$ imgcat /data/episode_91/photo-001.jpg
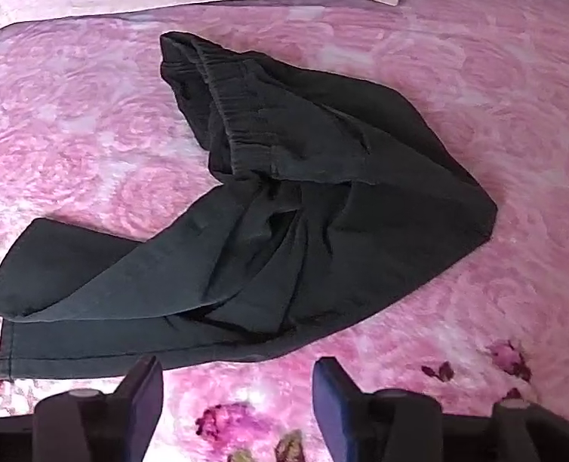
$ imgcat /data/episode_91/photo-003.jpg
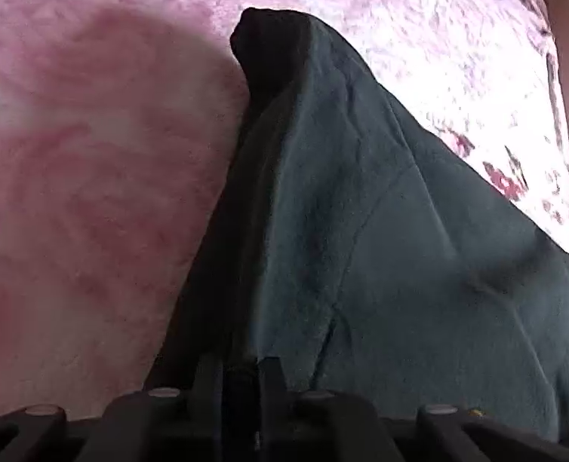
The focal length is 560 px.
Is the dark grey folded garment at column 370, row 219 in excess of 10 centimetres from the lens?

yes

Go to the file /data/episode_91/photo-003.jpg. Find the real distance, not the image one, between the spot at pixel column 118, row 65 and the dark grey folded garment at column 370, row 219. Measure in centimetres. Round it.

16 centimetres

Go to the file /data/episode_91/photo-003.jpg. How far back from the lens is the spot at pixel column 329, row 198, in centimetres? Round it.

23 centimetres

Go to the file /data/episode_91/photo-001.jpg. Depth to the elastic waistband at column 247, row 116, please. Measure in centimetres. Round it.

61 centimetres

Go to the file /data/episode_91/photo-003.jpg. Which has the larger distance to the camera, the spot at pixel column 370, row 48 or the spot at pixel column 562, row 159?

the spot at pixel column 562, row 159

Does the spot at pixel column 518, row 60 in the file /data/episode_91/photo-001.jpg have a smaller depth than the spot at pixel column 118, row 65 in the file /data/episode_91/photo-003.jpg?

no

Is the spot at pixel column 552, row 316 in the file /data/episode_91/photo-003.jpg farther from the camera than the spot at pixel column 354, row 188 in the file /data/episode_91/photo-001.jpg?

no

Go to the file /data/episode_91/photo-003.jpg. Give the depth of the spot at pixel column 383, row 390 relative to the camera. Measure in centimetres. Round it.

20 centimetres

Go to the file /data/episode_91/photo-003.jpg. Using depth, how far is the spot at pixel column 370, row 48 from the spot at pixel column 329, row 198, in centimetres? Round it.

25 centimetres

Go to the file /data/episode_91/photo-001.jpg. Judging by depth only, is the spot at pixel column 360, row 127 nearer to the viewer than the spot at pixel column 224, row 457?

no

